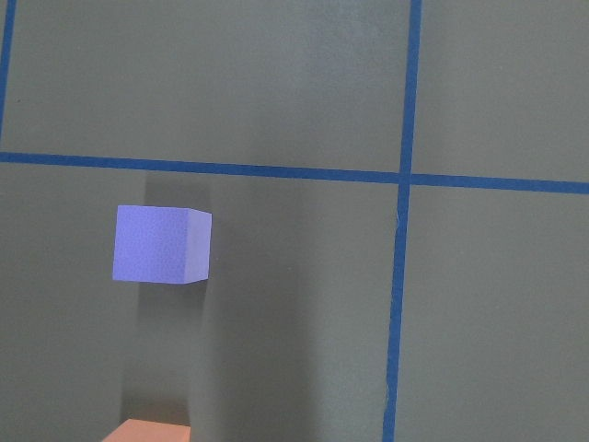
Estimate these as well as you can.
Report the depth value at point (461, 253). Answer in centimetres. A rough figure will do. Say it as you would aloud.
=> thirty-eight centimetres
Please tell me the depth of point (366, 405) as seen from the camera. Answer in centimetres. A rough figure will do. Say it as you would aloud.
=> thirty-eight centimetres
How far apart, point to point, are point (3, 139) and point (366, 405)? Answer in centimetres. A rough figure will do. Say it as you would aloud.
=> forty-three centimetres
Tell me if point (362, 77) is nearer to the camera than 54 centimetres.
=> yep
